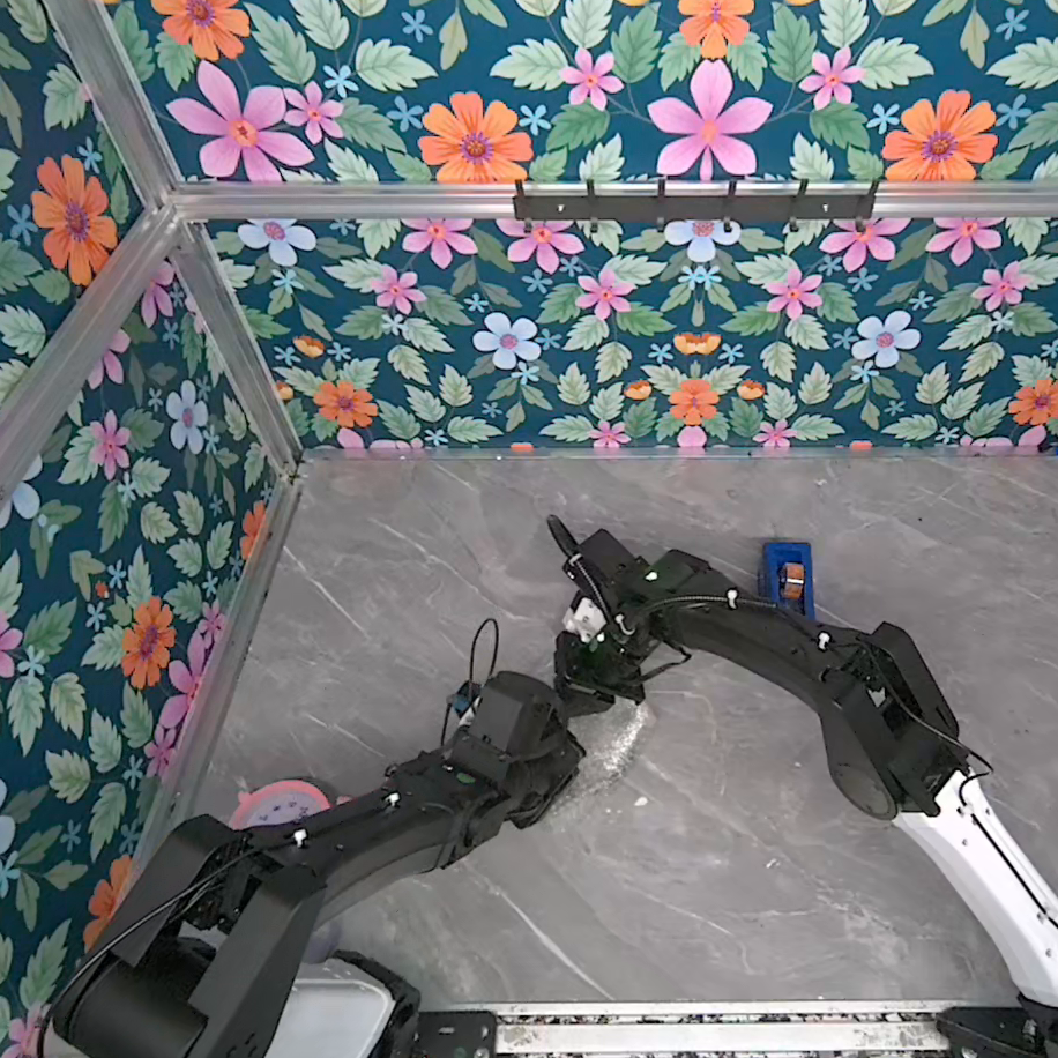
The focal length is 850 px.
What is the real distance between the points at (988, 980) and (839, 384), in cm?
73.7
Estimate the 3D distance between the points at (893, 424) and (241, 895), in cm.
102.3
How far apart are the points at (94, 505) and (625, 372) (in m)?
0.638
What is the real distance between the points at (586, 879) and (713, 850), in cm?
13.3
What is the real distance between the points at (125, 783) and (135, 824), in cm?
5.2
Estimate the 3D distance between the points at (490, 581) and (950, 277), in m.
0.692
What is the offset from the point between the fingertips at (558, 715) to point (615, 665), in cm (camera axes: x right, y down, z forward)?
6.8, -7.1, -9.1
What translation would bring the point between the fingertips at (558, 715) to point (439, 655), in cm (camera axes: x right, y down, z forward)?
-15.1, -5.9, 6.4
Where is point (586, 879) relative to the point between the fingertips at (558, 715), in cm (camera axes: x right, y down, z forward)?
3.9, 14.5, -10.1
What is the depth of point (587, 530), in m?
1.143
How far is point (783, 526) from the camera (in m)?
1.146
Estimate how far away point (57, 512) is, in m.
0.808
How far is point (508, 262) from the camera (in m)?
1.034
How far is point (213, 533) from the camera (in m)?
1.087
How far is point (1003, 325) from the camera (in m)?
1.106
